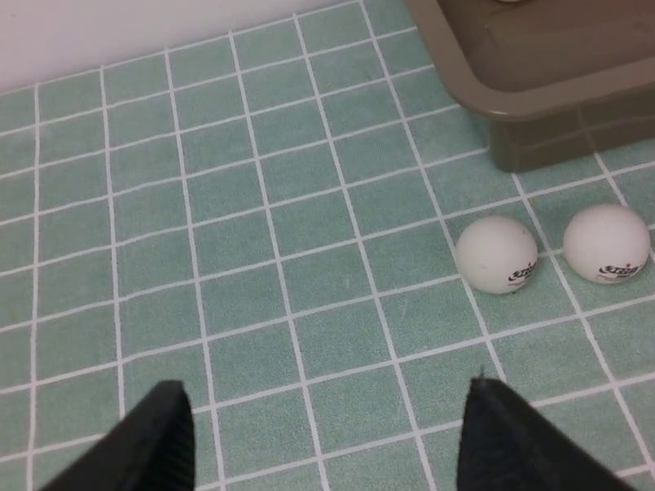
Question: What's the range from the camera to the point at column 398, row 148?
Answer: 45.2cm

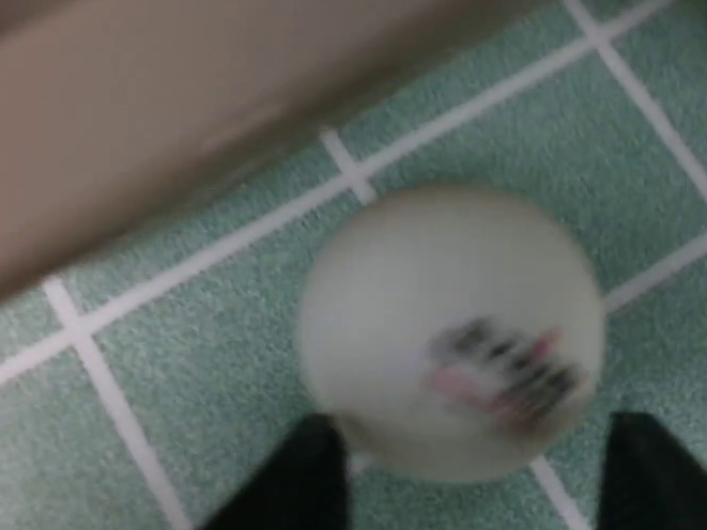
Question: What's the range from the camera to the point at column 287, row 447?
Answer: 10.7cm

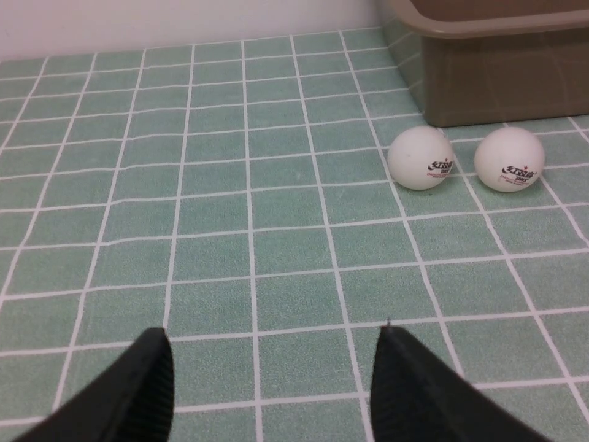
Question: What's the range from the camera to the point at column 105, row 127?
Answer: 44.0cm

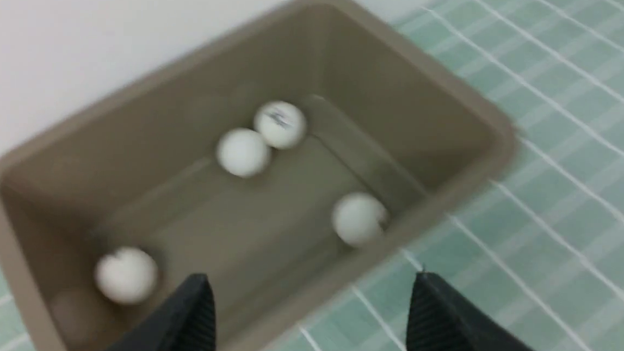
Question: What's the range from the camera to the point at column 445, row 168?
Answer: 37.1cm

